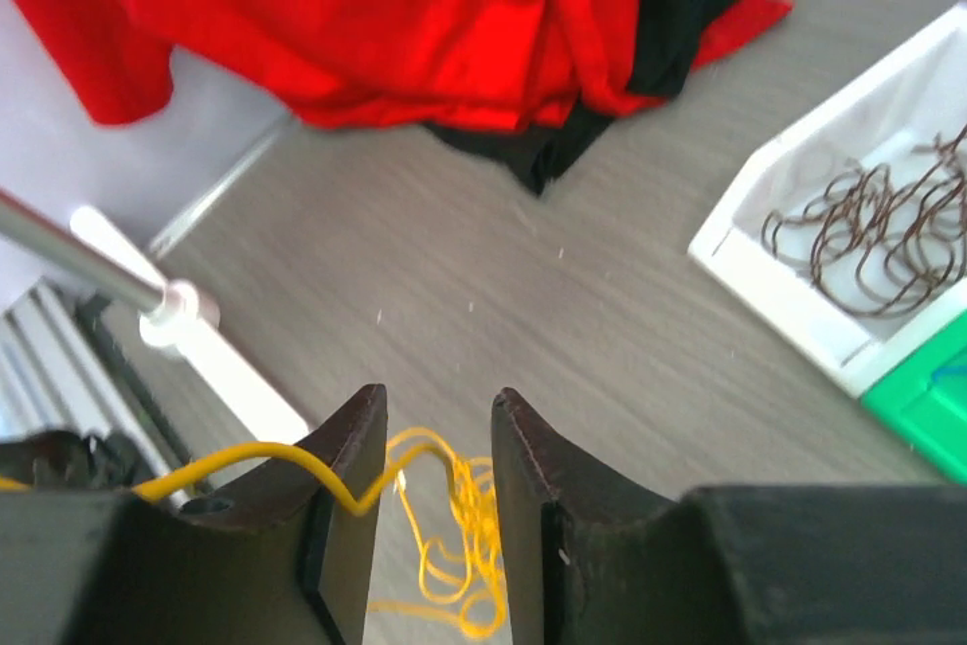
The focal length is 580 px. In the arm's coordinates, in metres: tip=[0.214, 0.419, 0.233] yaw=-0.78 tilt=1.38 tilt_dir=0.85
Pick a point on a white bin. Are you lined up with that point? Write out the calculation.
White bin: at (954, 70)
Going straight down, the gripper lands at: (550, 532)
Offset right in the image ≈ 0.254 m
Offset up in the image ≈ 0.223 m
Image right, in the arm's axes = (cos(yaw), sin(yaw)) = (cos(-0.78), sin(-0.78)) = (0.711, -0.703)
Image up, in the arm's axes = (-sin(yaw), cos(yaw)) = (0.703, 0.711)
Move = offset right · image right + offset up · image up = 0.254 · (0.711, -0.703) + 0.223 · (0.703, 0.711) = (0.337, -0.020) m
Goal = tip + move = (0.214, 0.419) + (0.337, -0.020) = (0.551, 0.399) m
Distance to move = √(0.337² + (-0.020)²) = 0.338 m
Lined up (within 0.02 m)? 0.338 ≥ 0.02, so no
